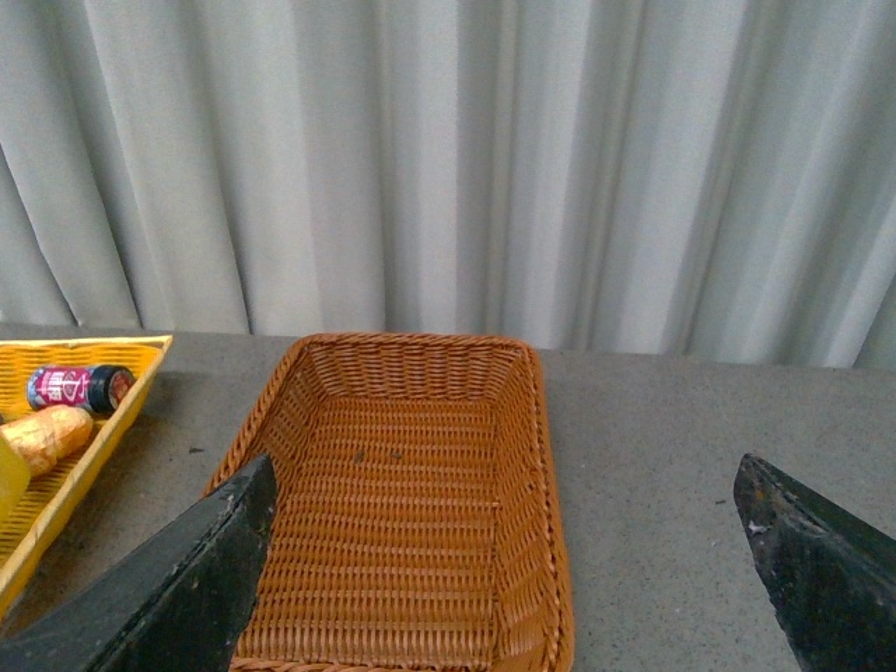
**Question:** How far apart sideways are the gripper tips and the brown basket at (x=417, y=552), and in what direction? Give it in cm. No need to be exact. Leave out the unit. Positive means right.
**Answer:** -3

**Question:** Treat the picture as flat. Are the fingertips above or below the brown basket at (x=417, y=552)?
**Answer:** above

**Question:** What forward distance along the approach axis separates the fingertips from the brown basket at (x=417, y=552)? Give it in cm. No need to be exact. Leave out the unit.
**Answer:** 20

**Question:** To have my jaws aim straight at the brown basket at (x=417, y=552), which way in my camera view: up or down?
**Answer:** down

